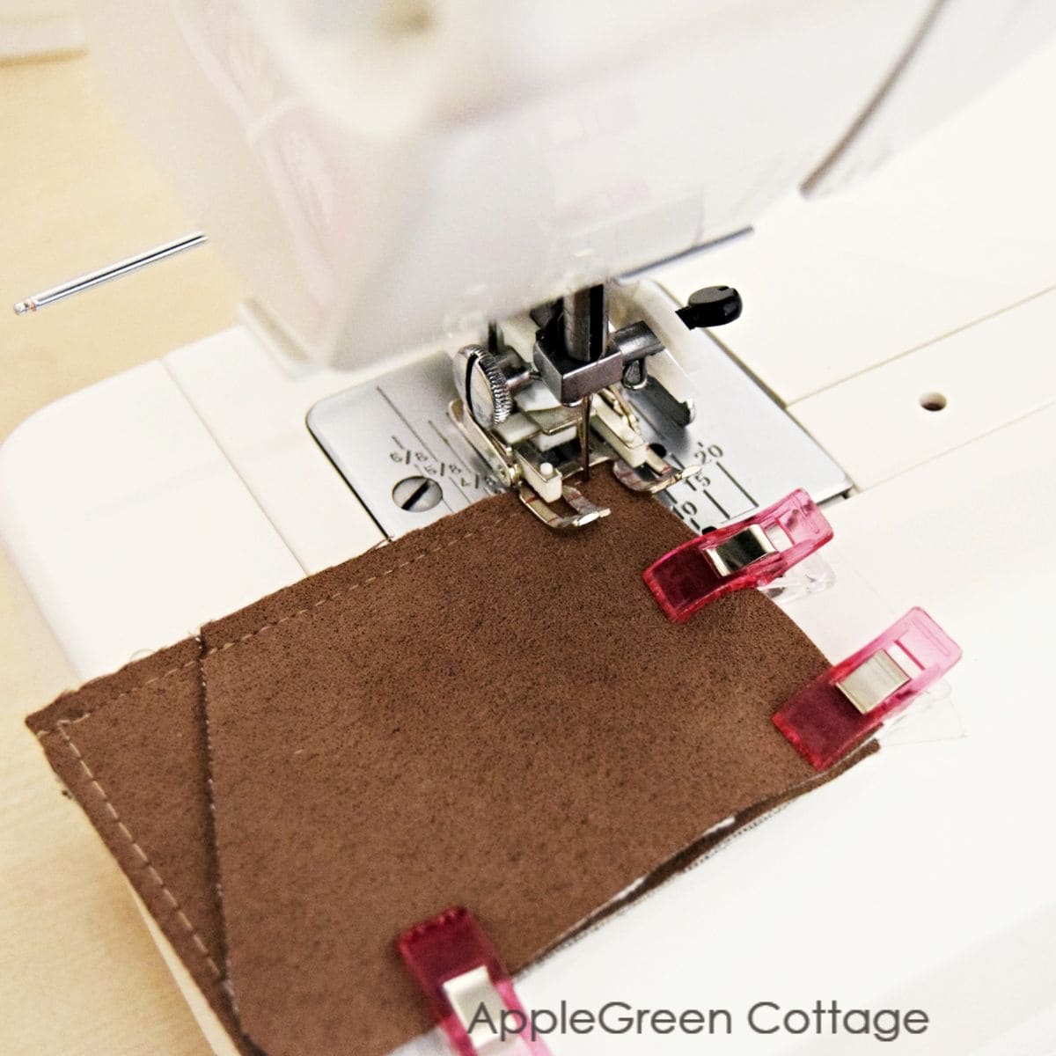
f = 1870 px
distance camera to the pink sewing clip at (738, 554) ... 26.1cm
depth to the brown suede fabric at (151, 794) ... 24.4cm
3D distance between the spot at pixel (222, 65) and the pink sewing clip at (738, 554) ... 9.9cm
measured depth of the black lever ... 27.5cm
nearest pick (the spot at pixel (222, 65), the spot at pixel (448, 443)) ... The spot at pixel (222, 65)
real distance the black lever at (711, 307) to the brown suede fabric at (151, 794) ... 10.6cm
